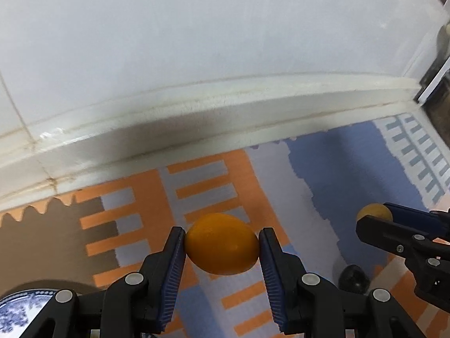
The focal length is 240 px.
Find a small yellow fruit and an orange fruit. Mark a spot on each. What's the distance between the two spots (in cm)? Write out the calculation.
Small yellow fruit: pixel (381, 211), depth ~ 14.9 cm
Orange fruit: pixel (221, 243), depth ~ 10.8 cm
Gap in the image plane ~ 11.8 cm
Depth gap = 14.9 - 10.8 = 4.1 cm
Total distance = sqrt(gap in the image plane**2 + depth gap**2) = sqrt(11.8**2 + 4.1**2) = 12.5 cm
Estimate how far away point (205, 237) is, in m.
0.109
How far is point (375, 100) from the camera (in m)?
0.347
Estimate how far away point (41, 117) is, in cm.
15.1
